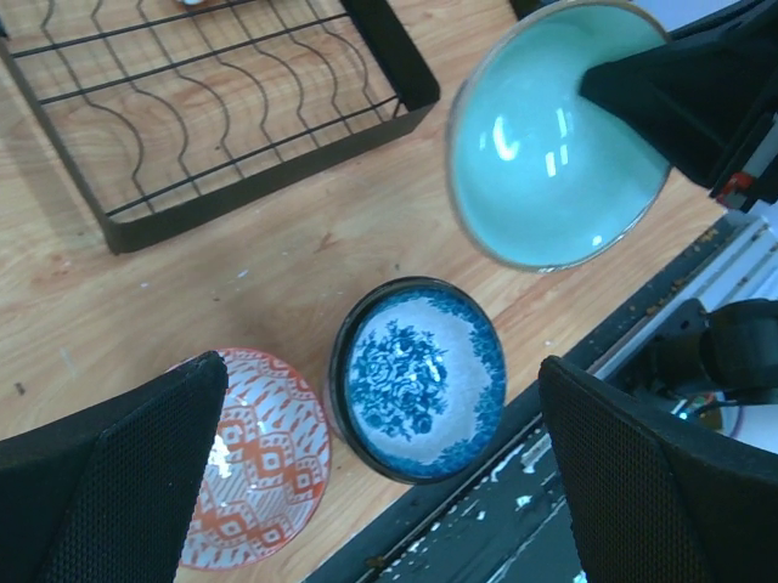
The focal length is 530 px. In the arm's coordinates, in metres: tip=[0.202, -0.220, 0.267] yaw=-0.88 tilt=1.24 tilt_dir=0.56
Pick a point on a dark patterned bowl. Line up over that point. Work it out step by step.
Dark patterned bowl: pixel (417, 363)
Where the gripper would land: (256, 426)
Gap right in the image ≈ 0.108 m
Gap up in the image ≈ 0.049 m
Image right, in the arm's axes = (cos(yaw), sin(yaw)) = (cos(-0.88), sin(-0.88)) = (0.637, -0.771)
Image up, in the arm's axes = (-sin(yaw), cos(yaw)) = (0.771, 0.637)
Move = gap right × image right + gap up × image up = 0.108 × (0.637, -0.771) + 0.049 × (0.771, 0.637) = (0.107, -0.052) m
Goal = tip + move = (0.202, -0.220) + (0.107, -0.052) = (0.309, -0.272) m
Distance to move = √(0.107² + (-0.052)²) = 0.119 m
Lined up already (within 0.02 m)? 0.119 ≥ 0.02, so no
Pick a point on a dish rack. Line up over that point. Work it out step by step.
Dish rack: pixel (203, 102)
Where the gripper would land: (256, 426)
Gap right in the image ≈ -0.064 m
Gap up in the image ≈ 0.257 m
Image right, in the arm's axes = (cos(yaw), sin(yaw)) = (cos(-0.88), sin(-0.88)) = (0.637, -0.771)
Image up, in the arm's axes = (-sin(yaw), cos(yaw)) = (0.771, 0.637)
Move = gap right × image right + gap up × image up = -0.064 × (0.637, -0.771) + 0.257 × (0.771, 0.637) = (0.157, 0.213) m
Goal = tip + move = (0.202, -0.220) + (0.157, 0.213) = (0.359, -0.007) m
Distance to move = √(0.157² + 0.213²) = 0.265 m
Lined up already (within 0.02 m)? 0.265 ≥ 0.02, so no
